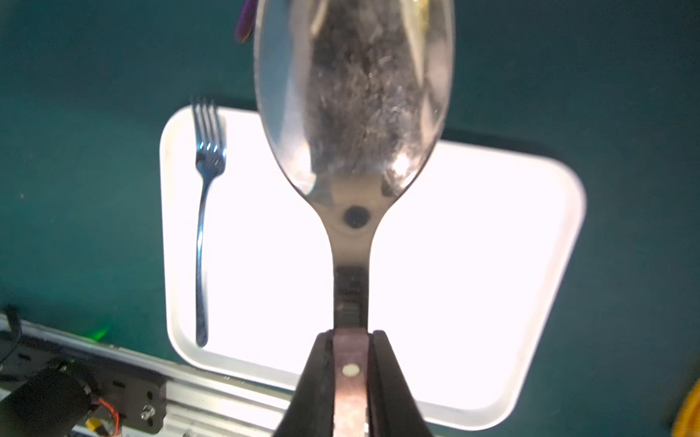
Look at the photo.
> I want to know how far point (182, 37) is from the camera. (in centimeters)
Around 18.4cm.
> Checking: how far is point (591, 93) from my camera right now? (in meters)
About 0.175m from the camera.
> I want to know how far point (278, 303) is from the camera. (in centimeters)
That's 23.0cm.
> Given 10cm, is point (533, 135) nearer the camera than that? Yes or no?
No
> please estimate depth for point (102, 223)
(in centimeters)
I'd say 22.7cm.
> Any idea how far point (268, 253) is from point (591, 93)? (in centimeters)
Somewhere around 25.9cm.
